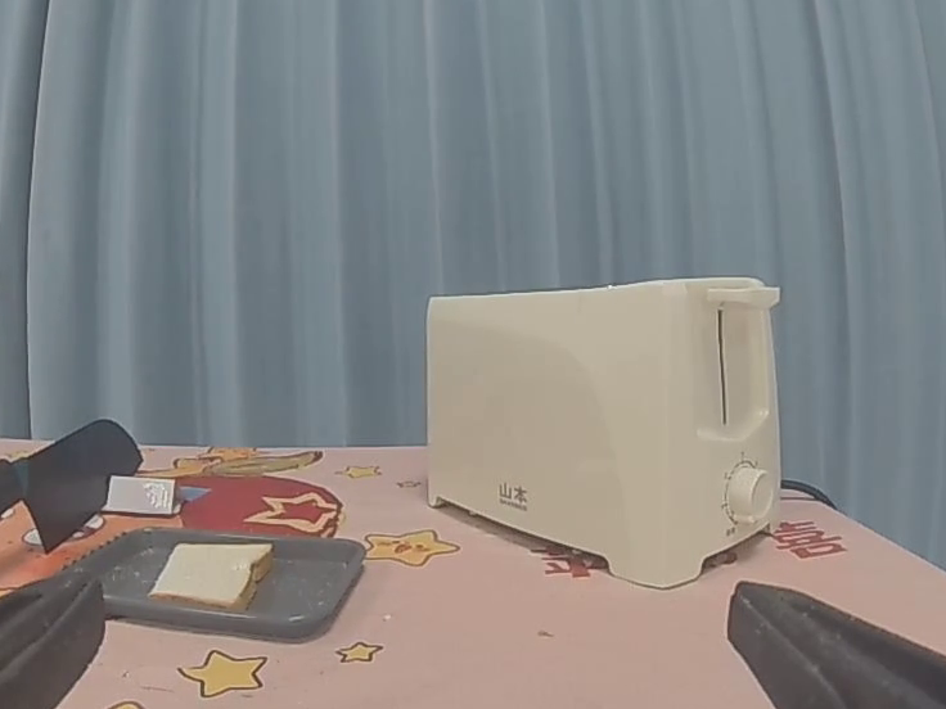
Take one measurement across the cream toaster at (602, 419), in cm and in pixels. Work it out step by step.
True span ≈ 14.9 cm
Opposite edges: (602, 287), (604, 558)
Span in the image = √((604 - 602)² + (558 - 287)²) = 271 px
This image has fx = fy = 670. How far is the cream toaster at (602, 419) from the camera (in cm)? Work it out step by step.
Depth = focal length · true span / span in the image = 670 · 14.9 / 271 = 36.8 cm
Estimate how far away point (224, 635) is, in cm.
28.6
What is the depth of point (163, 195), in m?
1.274
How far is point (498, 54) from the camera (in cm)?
123.2
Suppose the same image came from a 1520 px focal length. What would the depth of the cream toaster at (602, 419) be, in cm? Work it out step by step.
Depth = focal length · true span / span in the image = 1520 · 14.9 / 271 = 83.6 cm
